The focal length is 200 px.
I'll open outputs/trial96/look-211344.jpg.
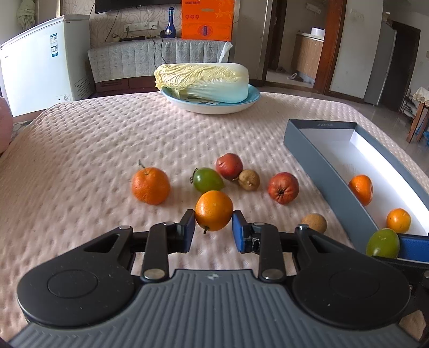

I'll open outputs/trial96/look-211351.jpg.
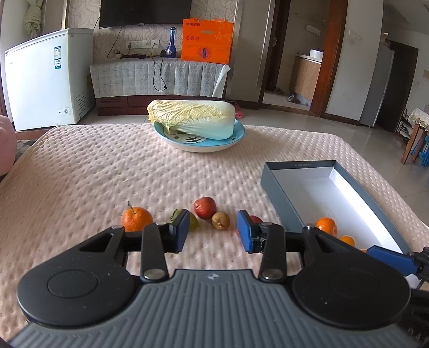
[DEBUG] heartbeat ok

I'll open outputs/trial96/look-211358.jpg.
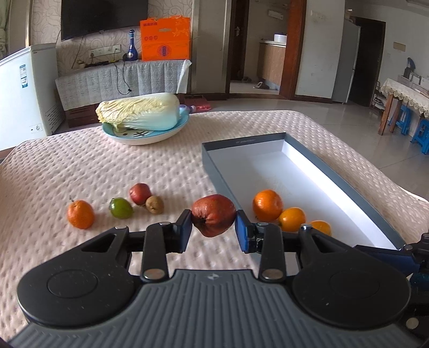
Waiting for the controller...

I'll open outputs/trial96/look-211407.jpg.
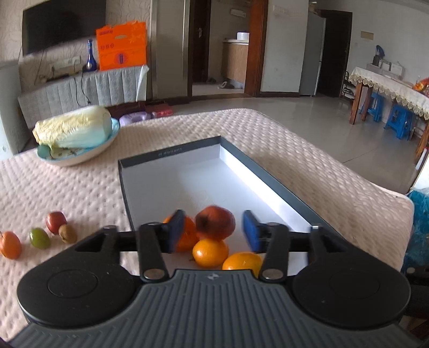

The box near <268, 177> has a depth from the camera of 10 inches.
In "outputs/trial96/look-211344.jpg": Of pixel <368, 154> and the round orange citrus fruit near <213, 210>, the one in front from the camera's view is the round orange citrus fruit near <213, 210>.
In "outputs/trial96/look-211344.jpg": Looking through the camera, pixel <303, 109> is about 17 inches away.
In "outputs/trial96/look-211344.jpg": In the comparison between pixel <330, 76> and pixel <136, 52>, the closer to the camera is pixel <136, 52>.
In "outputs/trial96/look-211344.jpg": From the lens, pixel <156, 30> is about 61 inches away.
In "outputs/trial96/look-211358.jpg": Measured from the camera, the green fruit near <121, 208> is 9 inches away.
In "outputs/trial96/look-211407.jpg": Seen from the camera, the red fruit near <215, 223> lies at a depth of 5 inches.
